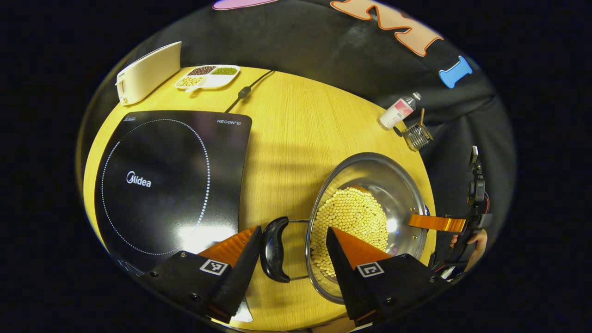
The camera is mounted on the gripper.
deeper object, the point at [341, 125] vs the point at [338, 173]: the point at [341, 125]
deeper object, the point at [379, 161] vs the point at [348, 104]: the point at [348, 104]
deeper object, the point at [374, 183] vs the point at [395, 89]: the point at [395, 89]
estimated depth of the point at [301, 99]: 32.3 cm
est. distance the point at [379, 161] to the point at [348, 104]: 26.9 cm
